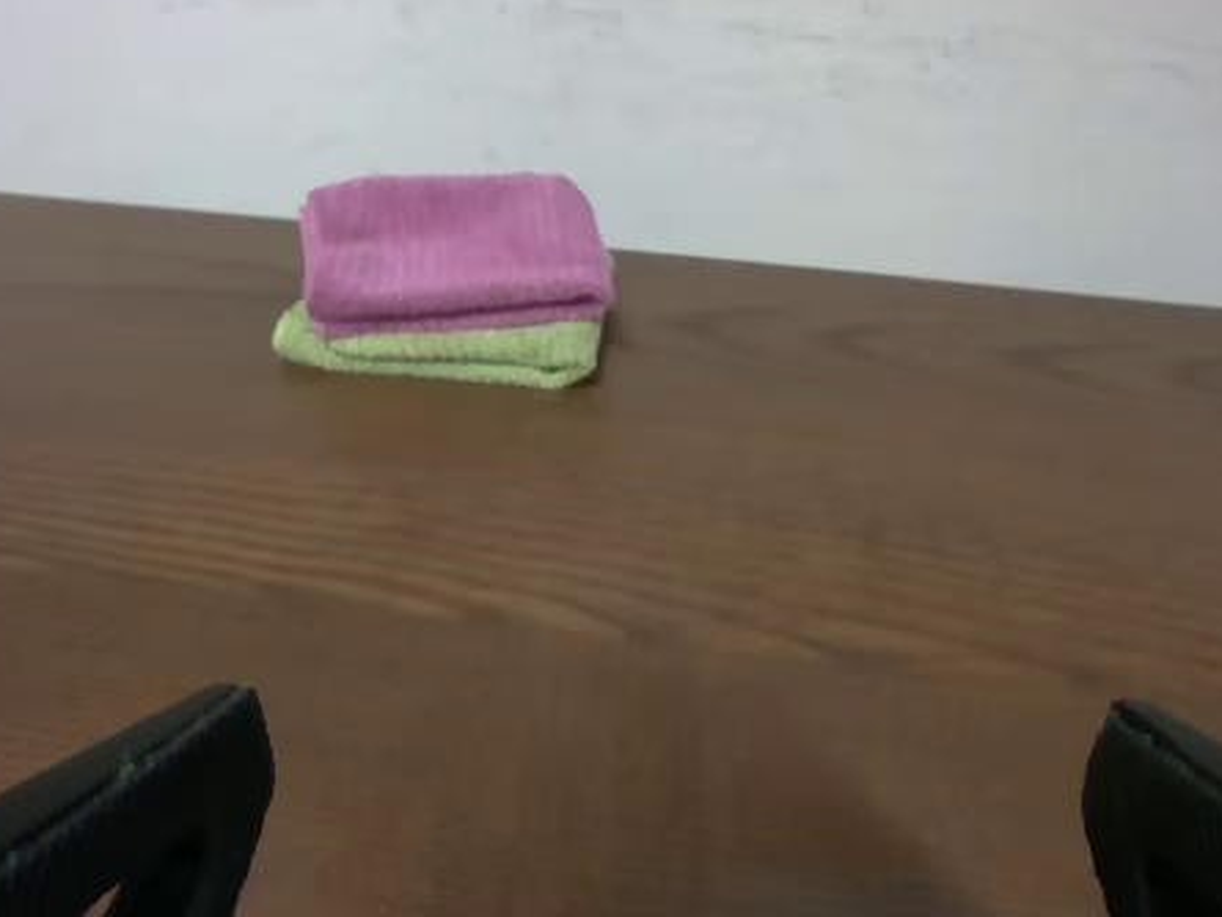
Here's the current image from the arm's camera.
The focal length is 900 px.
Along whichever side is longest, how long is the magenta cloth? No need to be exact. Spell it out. Six inches.
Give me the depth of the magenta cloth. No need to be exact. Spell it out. Eighteen inches.
